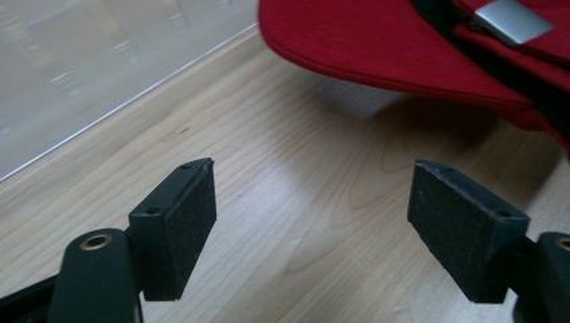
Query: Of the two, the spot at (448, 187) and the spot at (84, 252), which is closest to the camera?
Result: the spot at (84, 252)
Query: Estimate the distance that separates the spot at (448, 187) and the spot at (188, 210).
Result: 2.9 in
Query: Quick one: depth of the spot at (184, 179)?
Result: 3.4 in
